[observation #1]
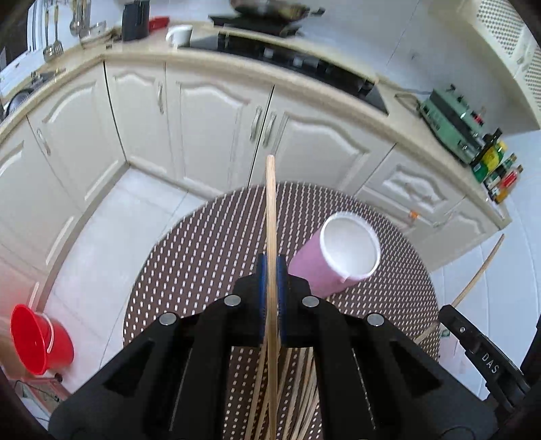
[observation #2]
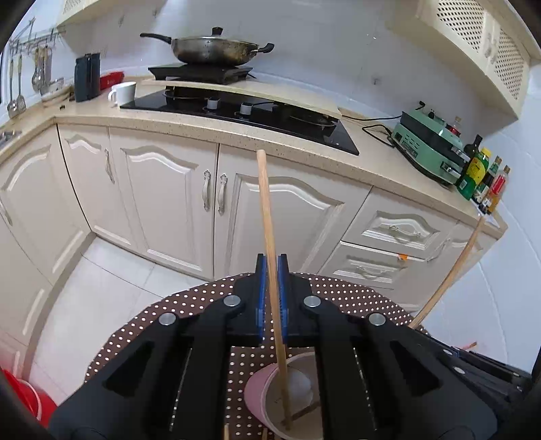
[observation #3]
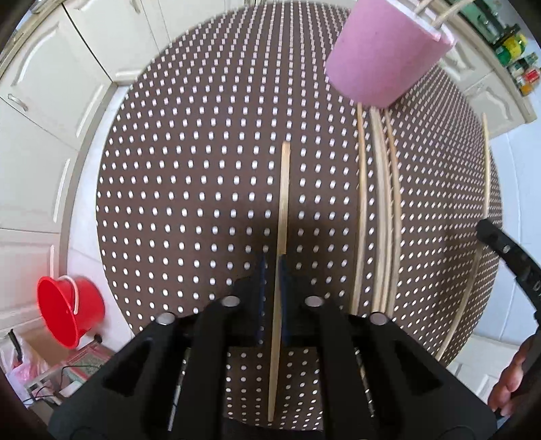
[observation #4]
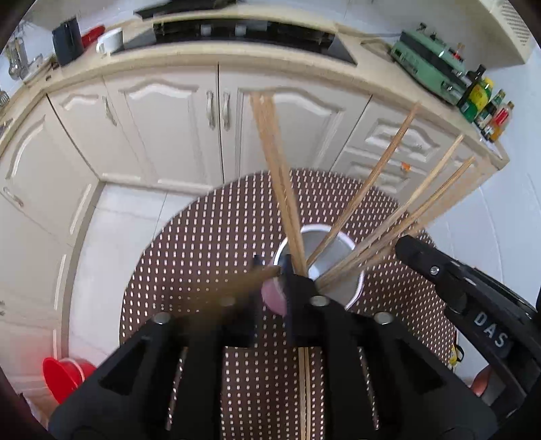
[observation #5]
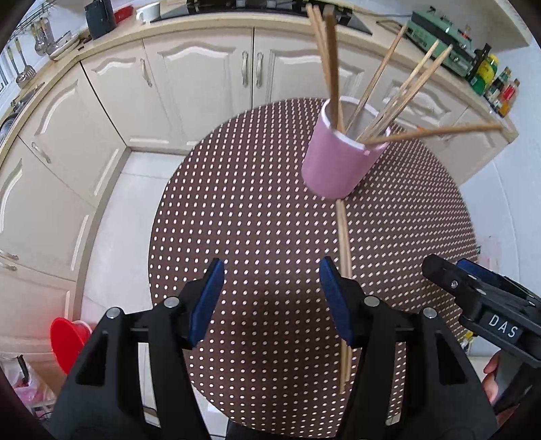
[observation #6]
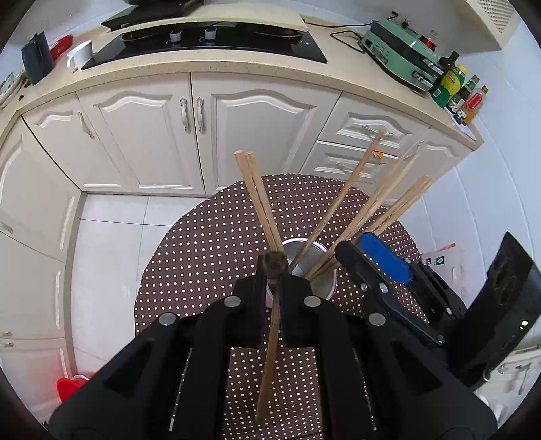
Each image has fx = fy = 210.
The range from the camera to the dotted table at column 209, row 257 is 301 mm.
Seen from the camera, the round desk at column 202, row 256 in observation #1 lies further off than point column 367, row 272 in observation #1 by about 72 mm.
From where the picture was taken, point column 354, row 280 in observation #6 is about 134 mm away.
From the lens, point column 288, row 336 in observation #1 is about 69 mm away.
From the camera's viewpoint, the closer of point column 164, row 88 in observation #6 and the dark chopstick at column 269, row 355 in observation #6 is the dark chopstick at column 269, row 355 in observation #6.
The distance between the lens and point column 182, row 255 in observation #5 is 232 mm.
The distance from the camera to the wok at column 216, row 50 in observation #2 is 465 mm.
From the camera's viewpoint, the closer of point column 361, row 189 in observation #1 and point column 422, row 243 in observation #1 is point column 361, row 189 in observation #1.
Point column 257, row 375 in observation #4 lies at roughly 205 mm from the camera.
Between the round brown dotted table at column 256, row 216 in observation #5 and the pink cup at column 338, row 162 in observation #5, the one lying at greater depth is the round brown dotted table.
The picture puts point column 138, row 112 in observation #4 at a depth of 525 mm.
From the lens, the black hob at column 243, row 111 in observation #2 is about 506 mm away.
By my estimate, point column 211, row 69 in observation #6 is 387 mm from the camera.
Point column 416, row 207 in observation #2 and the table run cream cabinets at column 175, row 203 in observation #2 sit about 745 mm from each other.
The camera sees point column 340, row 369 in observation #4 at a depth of 45 mm.
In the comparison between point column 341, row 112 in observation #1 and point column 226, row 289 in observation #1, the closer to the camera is point column 226, row 289 in observation #1.
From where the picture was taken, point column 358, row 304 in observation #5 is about 79 mm away.
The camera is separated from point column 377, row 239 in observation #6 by 163 mm.
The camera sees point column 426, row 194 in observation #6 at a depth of 978 mm.
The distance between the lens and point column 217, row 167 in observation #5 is 279 mm.
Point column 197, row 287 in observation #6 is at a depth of 281 mm.
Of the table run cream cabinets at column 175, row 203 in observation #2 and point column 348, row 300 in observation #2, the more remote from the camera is the table run cream cabinets at column 175, row 203 in observation #2.
